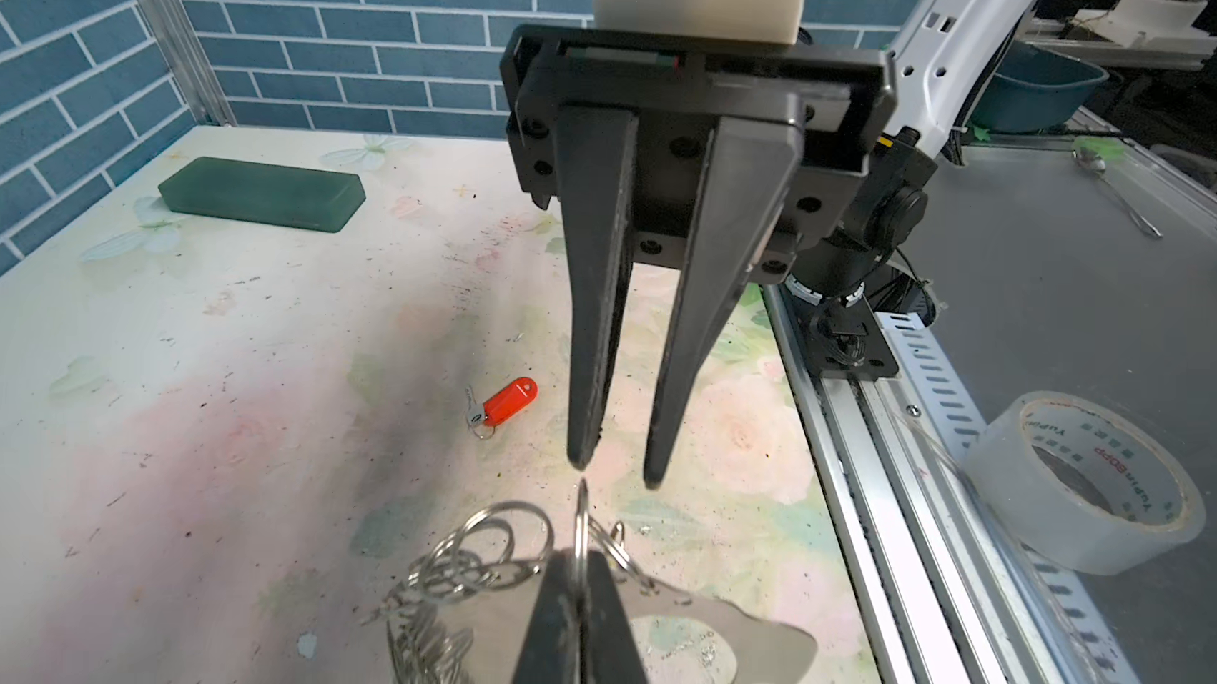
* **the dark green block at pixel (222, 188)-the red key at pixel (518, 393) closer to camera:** the red key
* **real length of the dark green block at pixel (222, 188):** 20.3 cm
